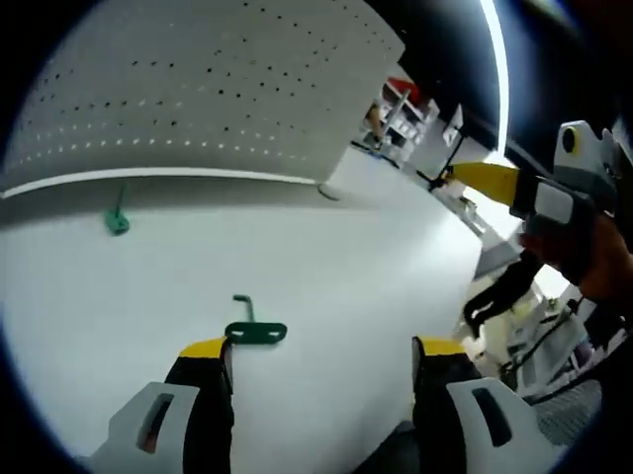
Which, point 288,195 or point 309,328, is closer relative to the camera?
point 309,328

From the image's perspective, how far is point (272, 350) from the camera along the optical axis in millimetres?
138

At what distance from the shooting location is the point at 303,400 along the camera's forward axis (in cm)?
11.5

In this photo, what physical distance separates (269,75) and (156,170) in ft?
0.660

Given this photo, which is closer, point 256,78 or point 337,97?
point 256,78

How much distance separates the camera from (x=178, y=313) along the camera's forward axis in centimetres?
12.1

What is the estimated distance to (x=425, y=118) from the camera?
3.492 meters

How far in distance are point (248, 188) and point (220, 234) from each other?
12.1cm

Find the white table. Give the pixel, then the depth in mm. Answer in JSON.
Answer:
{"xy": [326, 258], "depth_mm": 254}

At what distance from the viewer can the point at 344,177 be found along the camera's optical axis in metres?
0.580

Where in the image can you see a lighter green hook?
(117, 218)

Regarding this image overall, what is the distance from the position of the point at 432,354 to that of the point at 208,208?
251 mm

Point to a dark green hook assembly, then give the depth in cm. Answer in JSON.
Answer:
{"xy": [253, 329], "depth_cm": 12.7}

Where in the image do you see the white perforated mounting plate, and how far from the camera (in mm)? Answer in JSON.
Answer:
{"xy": [199, 90], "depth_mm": 176}

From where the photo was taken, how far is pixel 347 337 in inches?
6.95

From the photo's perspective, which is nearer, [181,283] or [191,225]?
[181,283]

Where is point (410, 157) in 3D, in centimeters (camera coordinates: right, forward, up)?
(221.9, 449.7, 205.5)

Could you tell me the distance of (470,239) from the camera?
100.4 centimetres

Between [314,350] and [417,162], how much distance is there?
17.468 feet

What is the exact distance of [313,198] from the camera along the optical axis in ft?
1.209

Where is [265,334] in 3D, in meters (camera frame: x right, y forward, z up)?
(-0.037, 0.129, -0.063)
